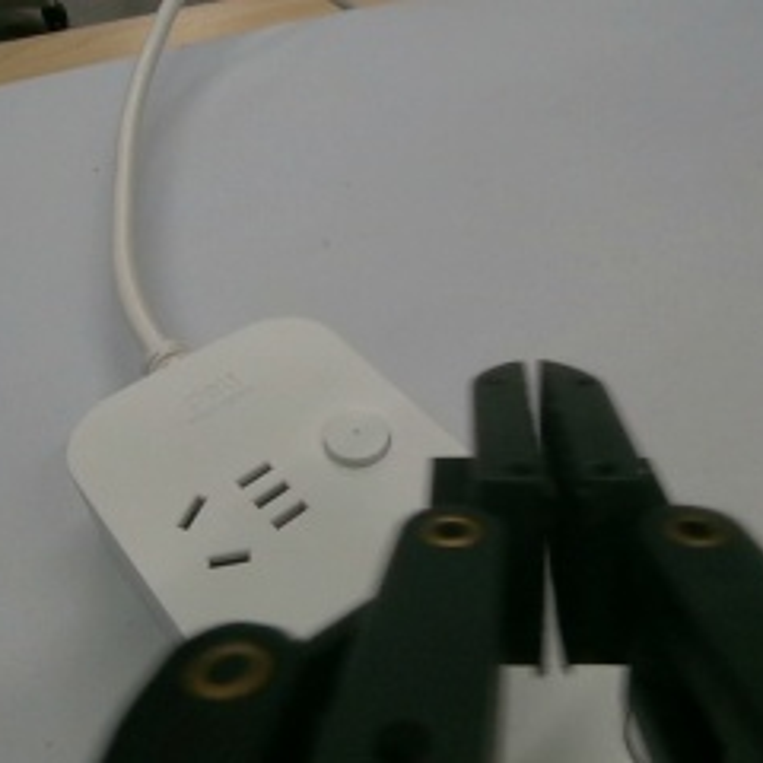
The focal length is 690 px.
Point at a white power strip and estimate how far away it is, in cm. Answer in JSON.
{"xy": [252, 459], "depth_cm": 14.7}
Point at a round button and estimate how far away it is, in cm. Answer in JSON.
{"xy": [354, 437], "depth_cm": 15.1}
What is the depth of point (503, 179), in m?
0.281
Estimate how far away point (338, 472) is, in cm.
14.7
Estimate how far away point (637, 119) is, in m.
0.326
